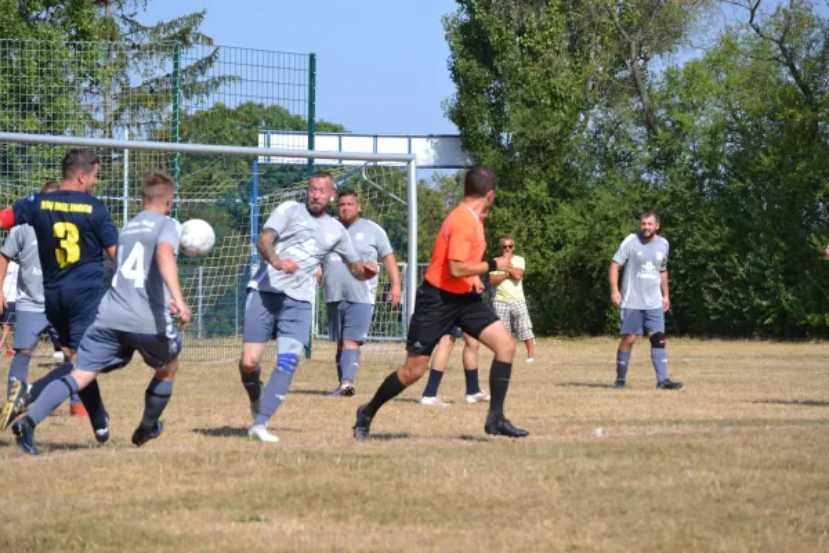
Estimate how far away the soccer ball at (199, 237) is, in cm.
1551.7
